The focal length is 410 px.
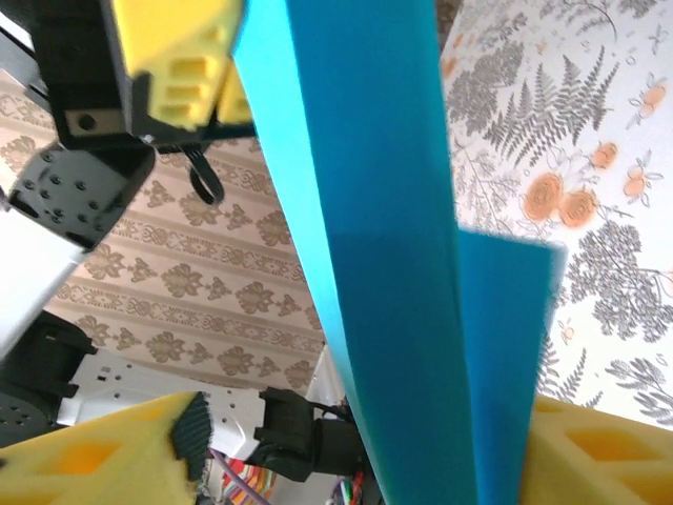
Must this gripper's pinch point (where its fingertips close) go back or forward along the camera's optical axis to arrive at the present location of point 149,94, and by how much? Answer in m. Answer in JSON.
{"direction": "forward", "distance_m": 0.024}

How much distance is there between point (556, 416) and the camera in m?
0.074

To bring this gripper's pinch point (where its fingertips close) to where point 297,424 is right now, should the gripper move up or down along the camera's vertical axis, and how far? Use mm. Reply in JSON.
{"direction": "down", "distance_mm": 162}

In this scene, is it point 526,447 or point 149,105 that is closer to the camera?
point 526,447

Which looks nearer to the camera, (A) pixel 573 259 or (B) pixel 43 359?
(A) pixel 573 259

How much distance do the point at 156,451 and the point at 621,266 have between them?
0.910 ft

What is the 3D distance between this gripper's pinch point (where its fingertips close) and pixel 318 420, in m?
0.447

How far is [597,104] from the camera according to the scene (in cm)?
30.4

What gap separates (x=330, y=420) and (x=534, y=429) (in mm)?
478

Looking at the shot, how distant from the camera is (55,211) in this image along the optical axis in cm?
24.4

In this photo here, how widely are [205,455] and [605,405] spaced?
0.242m

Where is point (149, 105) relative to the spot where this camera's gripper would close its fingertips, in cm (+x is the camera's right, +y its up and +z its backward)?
(-5.9, 8.0, -3.0)

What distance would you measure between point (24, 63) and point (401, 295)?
253 millimetres

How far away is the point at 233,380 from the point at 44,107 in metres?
0.694

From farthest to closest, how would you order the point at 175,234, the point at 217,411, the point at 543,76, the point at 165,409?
1. the point at 175,234
2. the point at 217,411
3. the point at 543,76
4. the point at 165,409

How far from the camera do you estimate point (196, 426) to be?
82 mm

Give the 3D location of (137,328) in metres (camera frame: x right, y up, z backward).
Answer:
(-0.373, -0.141, -0.753)

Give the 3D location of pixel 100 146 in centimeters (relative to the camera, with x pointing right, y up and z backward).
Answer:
(-9.7, 4.3, -16.5)

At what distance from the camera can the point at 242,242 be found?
2.419ft

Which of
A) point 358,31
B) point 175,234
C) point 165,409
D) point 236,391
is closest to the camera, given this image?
point 358,31

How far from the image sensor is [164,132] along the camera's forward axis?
0.141 metres

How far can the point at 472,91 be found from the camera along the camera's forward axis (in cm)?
49.8

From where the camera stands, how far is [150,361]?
0.779m

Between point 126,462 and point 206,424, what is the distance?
0.027 m

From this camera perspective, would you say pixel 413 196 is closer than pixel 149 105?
Yes

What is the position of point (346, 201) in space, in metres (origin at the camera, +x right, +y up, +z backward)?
(0.001, 0.007, -0.061)

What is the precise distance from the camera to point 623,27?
0.300m
